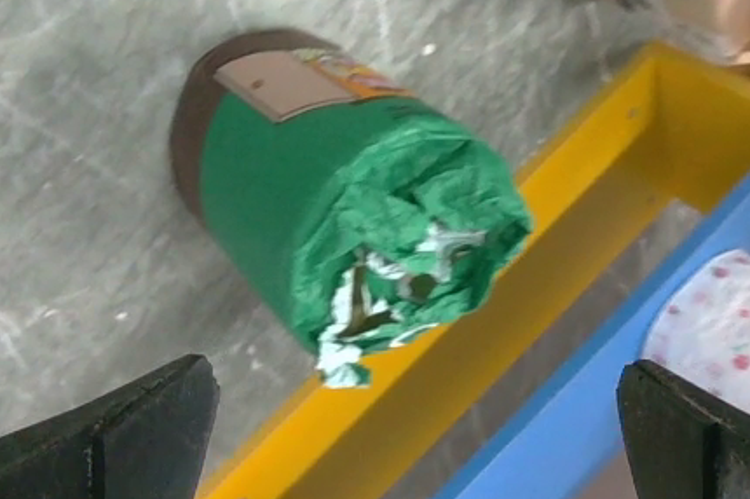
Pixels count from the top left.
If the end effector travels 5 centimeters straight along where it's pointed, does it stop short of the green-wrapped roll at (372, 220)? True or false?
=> True.
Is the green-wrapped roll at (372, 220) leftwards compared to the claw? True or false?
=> True.
